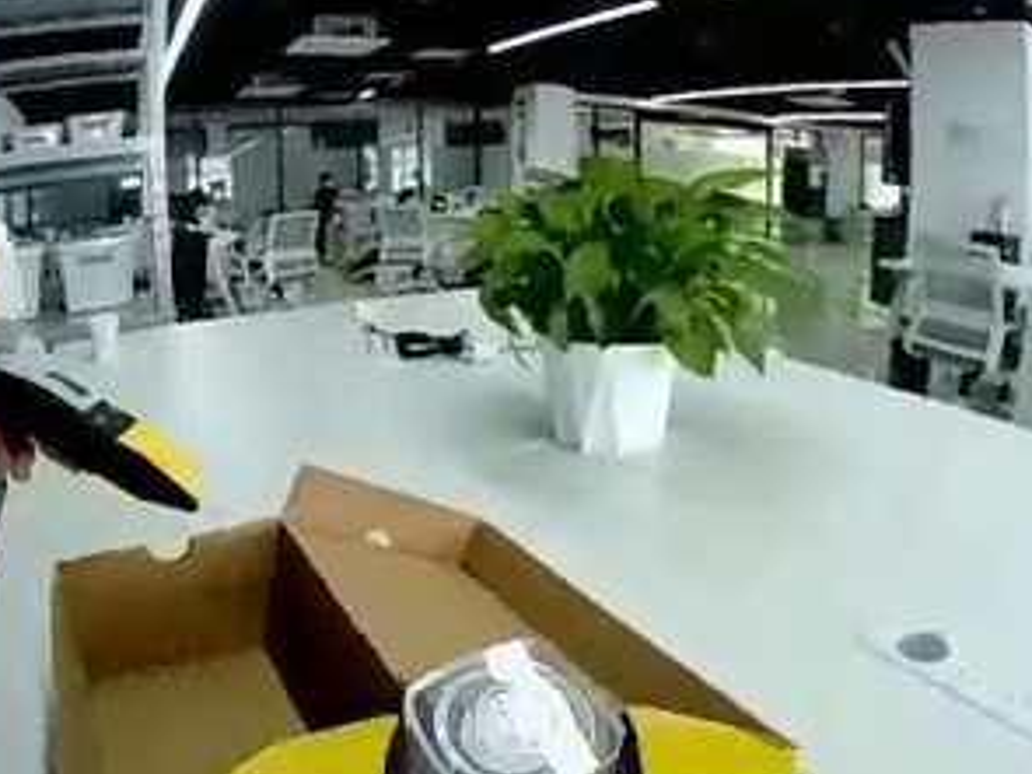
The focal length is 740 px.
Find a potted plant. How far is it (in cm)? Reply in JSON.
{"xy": [638, 271], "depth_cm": 73.6}
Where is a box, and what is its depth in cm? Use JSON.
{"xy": [288, 628], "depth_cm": 45.4}
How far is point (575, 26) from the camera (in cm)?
558.4
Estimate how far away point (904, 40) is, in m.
5.29
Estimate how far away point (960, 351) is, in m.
2.88
